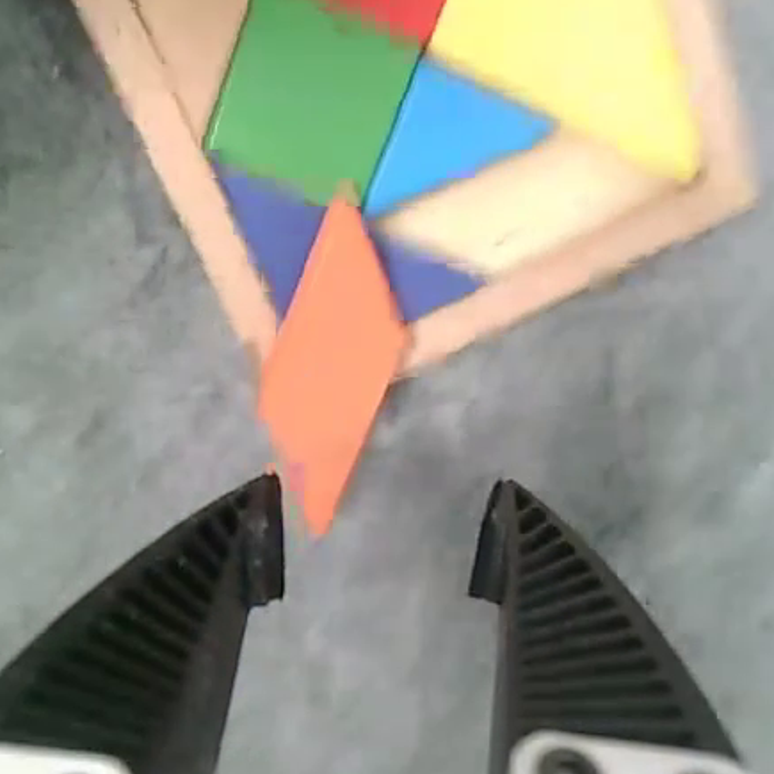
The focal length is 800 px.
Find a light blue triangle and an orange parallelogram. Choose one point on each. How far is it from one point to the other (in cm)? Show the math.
Light blue triangle: pixel (467, 129), depth ≈ 17.6 cm
Orange parallelogram: pixel (333, 351), depth ≈ 17.3 cm
Difference across the image ≈ 5.7 cm
Depth difference = 17.6 - 17.3 = 0.3 cm
Total distance = √(difference across the image² + depth difference²) = √(5.7² + 0.3²) = 5.7 cm
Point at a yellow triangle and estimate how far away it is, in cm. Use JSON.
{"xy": [564, 38], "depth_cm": 17.2}
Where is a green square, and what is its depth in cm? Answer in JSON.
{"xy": [306, 111], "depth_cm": 16.9}
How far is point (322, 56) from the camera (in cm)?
16.7
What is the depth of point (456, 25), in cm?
16.9
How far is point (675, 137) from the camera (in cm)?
18.1
